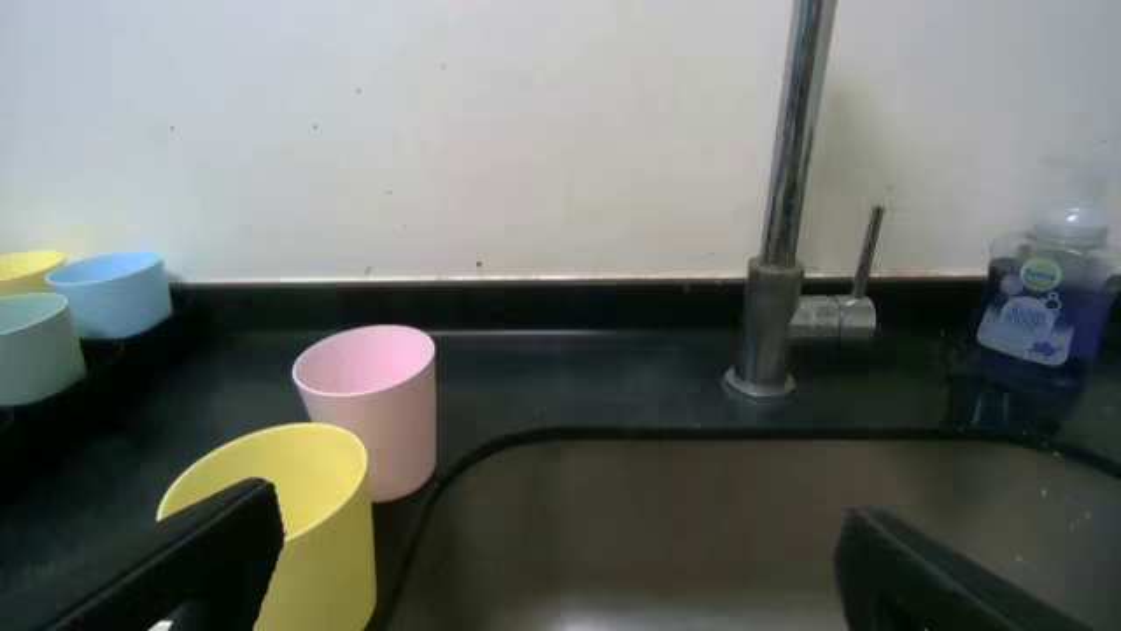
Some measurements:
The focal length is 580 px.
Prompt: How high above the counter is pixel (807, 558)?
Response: 0.0 inches.

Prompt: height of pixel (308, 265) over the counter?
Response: 2.2 inches.

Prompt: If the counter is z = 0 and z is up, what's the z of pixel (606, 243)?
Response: 2.9 inches.

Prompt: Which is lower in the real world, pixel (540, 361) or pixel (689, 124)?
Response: Pixel (540, 361).

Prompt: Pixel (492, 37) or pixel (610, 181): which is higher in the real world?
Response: Pixel (492, 37).

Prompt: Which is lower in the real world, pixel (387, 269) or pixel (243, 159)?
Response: Pixel (387, 269).

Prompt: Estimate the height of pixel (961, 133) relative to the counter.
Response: 6.1 inches.

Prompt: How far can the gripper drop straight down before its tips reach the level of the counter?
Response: 6.6 inches.

